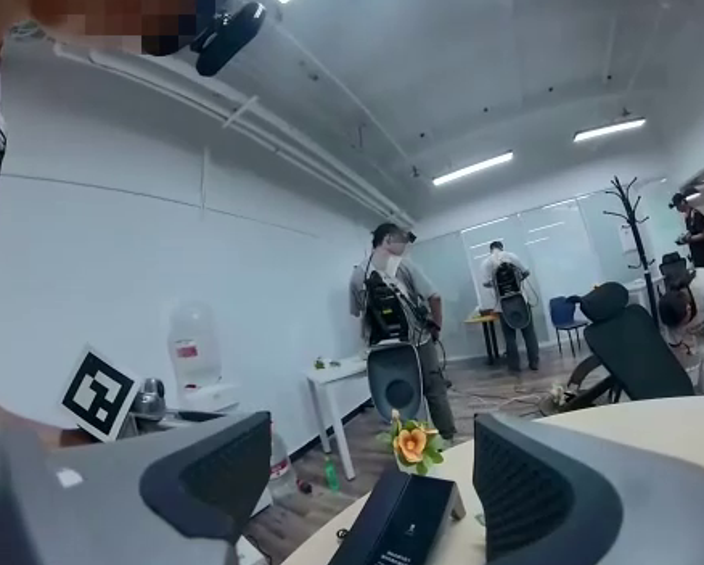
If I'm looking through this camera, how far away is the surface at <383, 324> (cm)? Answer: 142.4
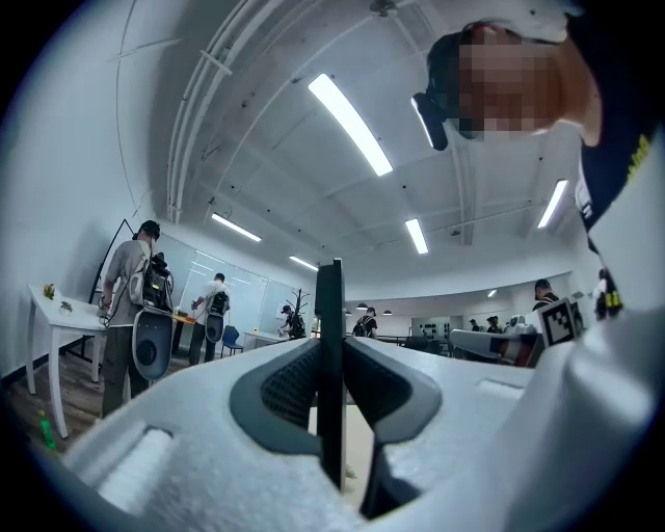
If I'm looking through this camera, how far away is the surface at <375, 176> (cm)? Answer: 261.8
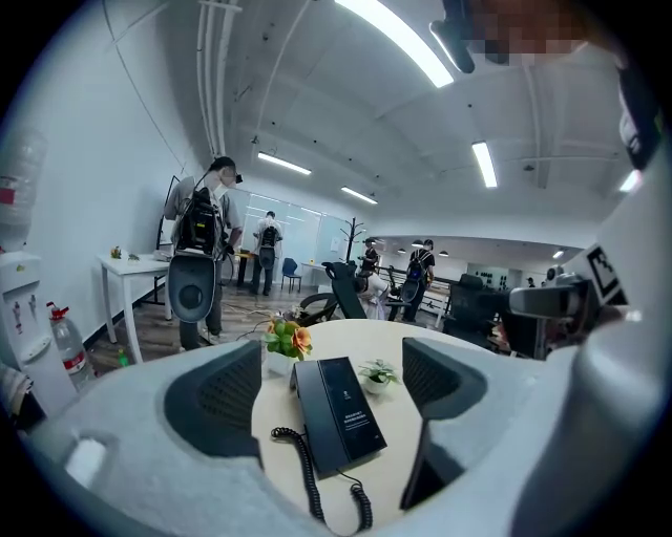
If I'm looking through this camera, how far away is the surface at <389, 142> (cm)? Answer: 286.0
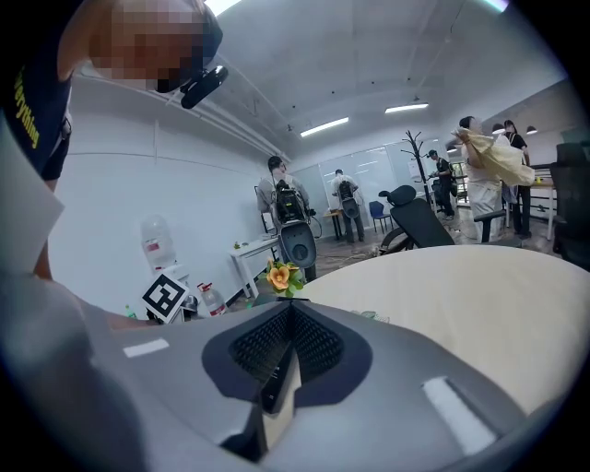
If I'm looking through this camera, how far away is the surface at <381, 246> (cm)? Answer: 136.8
